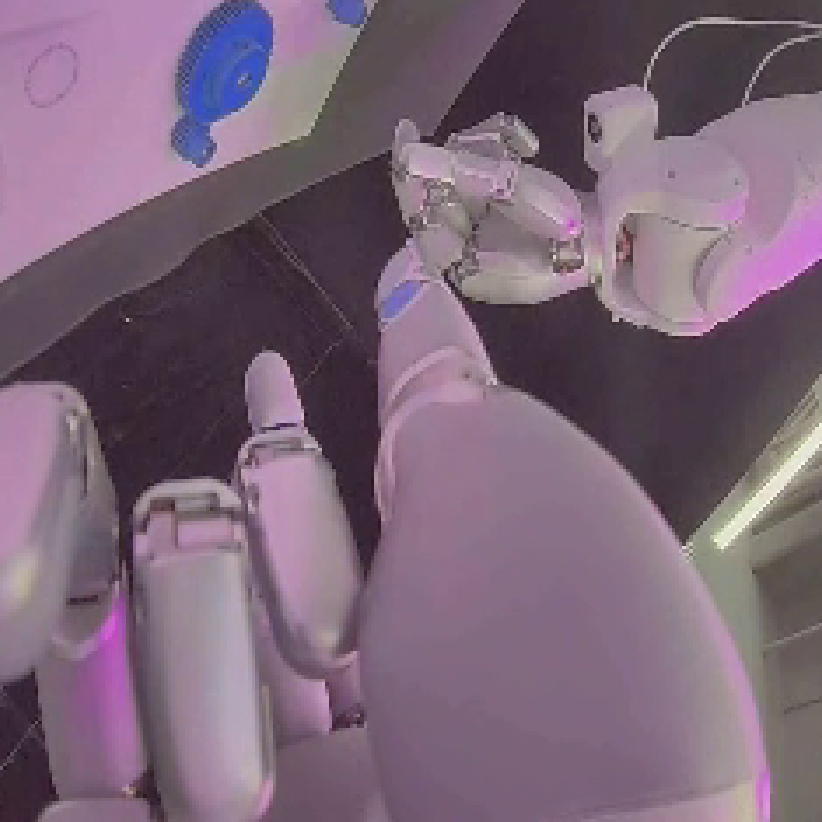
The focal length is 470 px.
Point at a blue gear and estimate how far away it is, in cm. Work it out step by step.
Location: (225, 54)
Endpoints: (196, 122), (257, 0)
Size in the image = √((257 - 196)² + (122 - 0)²) = 136 px
Physical size ≈ 6.1 cm
Depth = focal length × physical size / size in the image = 470 × 6.1 / 136 = 21.1 cm
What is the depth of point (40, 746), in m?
0.480
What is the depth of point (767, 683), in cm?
205.5
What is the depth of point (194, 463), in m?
0.760
